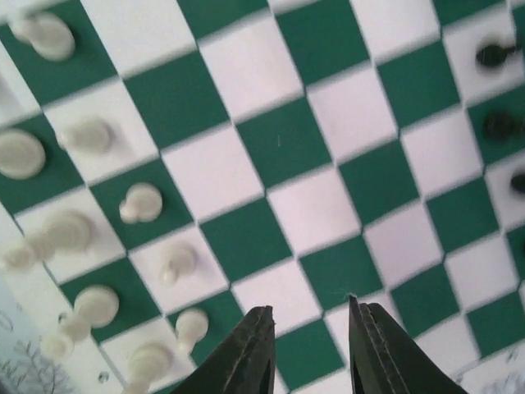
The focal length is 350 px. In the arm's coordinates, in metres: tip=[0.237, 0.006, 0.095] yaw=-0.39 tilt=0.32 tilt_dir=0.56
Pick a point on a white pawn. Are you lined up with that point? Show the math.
White pawn: pixel (12, 155)
Going straight down, the gripper lands at: (289, 236)
Error right in the picture ~ -0.115 m
Error up in the picture ~ 0.045 m
Picture right, in the arm's axes = (cos(yaw), sin(yaw)) = (cos(-0.39), sin(-0.39)) = (0.925, -0.380)
Picture up, in the arm's axes = (-sin(yaw), cos(yaw)) = (0.380, 0.925)
Move = error right * picture right + error up * picture up = -0.115 * (0.925, -0.380) + 0.045 * (0.380, 0.925) = (-0.089, 0.085) m
Target = tip + move = (0.237, 0.006) + (-0.089, 0.085) = (0.148, 0.091) m
Distance to move = sqrt((-0.089)**2 + 0.085**2) = 0.123 m
Lined up (within 0.02 m)? 0.123 >= 0.02, so no
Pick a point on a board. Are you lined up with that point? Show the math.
Board: pixel (294, 110)
Going straight down, the gripper lands at: (289, 236)
Error right in the picture ~ 0.005 m
Error up in the picture ~ 0.062 m
Picture right, in the arm's axes = (cos(yaw), sin(yaw)) = (cos(-0.39), sin(-0.39)) = (0.925, -0.380)
Picture up, in the arm's axes = (-sin(yaw), cos(yaw)) = (0.380, 0.925)
Move = error right * picture right + error up * picture up = 0.005 * (0.925, -0.380) + 0.062 * (0.380, 0.925) = (0.028, 0.055) m
Target = tip + move = (0.237, 0.006) + (0.028, 0.055) = (0.265, 0.061) m
Distance to move = sqrt(0.028**2 + 0.055**2) = 0.062 m
Lined up (within 0.02 m)? 0.062 >= 0.02, so no
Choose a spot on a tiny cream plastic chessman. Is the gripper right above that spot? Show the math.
Tiny cream plastic chessman: pixel (97, 304)
Going straight down, the gripper lands at: (289, 236)
Error right in the picture ~ -0.092 m
Error up in the picture ~ -0.026 m
Picture right, in the arm's axes = (cos(yaw), sin(yaw)) = (cos(-0.39), sin(-0.39)) = (0.925, -0.380)
Picture up, in the arm's axes = (-sin(yaw), cos(yaw)) = (0.380, 0.925)
Move = error right * picture right + error up * picture up = -0.092 * (0.925, -0.380) + (-0.026) * (0.380, 0.925) = (-0.095, 0.011) m
Target = tip + move = (0.237, 0.006) + (-0.095, 0.011) = (0.142, 0.017) m
Distance to move = sqrt((-0.095)**2 + 0.011**2) = 0.096 m
Lined up (within 0.02 m)? 0.096 >= 0.02, so no
